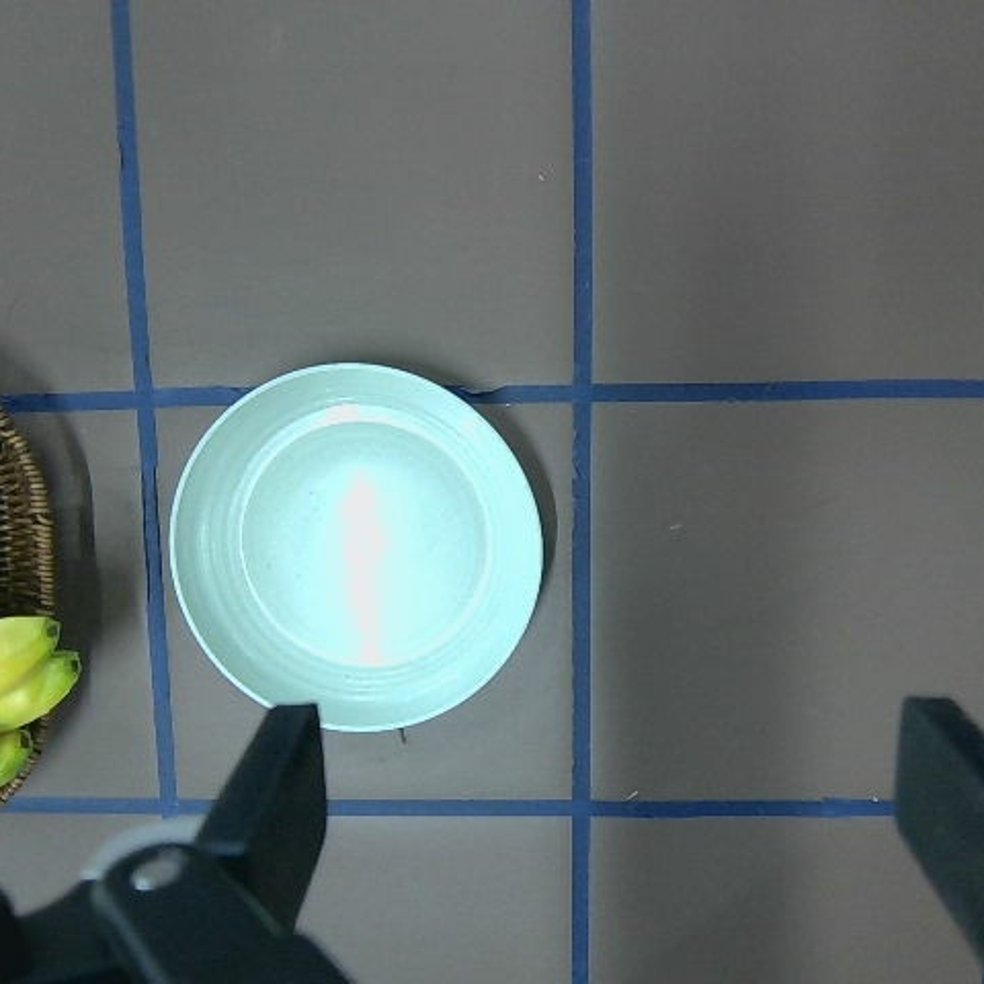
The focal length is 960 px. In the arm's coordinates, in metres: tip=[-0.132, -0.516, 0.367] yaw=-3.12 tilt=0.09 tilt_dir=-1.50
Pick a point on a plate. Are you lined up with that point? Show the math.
Plate: pixel (355, 523)
Where the gripper would land: (580, 483)
Gap right in the picture ≈ -0.122 m
Gap up in the picture ≈ -0.020 m
Picture right, in the arm's axes = (cos(yaw), sin(yaw)) = (cos(-3.12), sin(-3.12)) = (-1.000, -0.022)
Picture up, in the arm's axes = (-sin(yaw), cos(yaw)) = (0.022, -1.000)
Move = gap right * picture right + gap up * picture up = -0.122 * (-1.000, -0.022) + (-0.020) * (0.022, -1.000) = (0.122, 0.023) m
New position = tip + move = (-0.132, -0.516) + (0.122, 0.023) = (-0.010, -0.493) m
Length of the move = sqrt(0.122^2 + 0.023^2) = 0.124 m
Lined up (within 0.02 m)? 0.124 >= 0.02, so no
